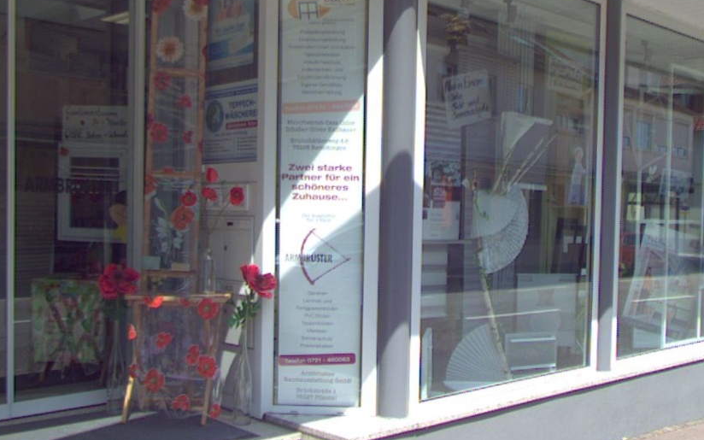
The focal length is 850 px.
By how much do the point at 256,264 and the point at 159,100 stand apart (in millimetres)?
1125

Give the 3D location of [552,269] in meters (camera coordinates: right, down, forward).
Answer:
(1.34, 0.32, 5.77)

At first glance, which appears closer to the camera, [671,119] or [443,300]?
[443,300]

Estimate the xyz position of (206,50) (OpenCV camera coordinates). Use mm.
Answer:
(-800, -885, 4602)

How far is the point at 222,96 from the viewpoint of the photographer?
4.68 meters

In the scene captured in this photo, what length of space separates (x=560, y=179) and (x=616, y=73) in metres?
1.03

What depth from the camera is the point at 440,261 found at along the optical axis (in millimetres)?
5624

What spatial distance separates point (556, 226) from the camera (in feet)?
21.2

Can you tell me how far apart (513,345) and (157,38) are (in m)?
2.87

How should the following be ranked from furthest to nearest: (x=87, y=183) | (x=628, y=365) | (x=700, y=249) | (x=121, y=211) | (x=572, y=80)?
(x=700, y=249)
(x=572, y=80)
(x=628, y=365)
(x=87, y=183)
(x=121, y=211)

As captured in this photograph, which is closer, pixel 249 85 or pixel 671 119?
pixel 249 85

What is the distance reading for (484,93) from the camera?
5471 mm

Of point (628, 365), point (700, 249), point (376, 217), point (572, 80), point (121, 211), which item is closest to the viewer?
point (376, 217)

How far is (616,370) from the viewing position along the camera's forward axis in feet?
18.9

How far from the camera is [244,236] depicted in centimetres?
443

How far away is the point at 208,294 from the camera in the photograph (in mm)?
4420

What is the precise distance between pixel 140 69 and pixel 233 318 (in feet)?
4.74

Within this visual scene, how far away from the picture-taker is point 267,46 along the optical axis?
14.2 feet

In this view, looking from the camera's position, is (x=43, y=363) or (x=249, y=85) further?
(x=43, y=363)

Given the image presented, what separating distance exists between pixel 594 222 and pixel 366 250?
206 centimetres

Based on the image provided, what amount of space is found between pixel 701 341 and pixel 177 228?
14.5ft

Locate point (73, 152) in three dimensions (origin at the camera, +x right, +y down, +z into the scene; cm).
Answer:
(-177, -41, 532)

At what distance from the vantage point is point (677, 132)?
731 cm
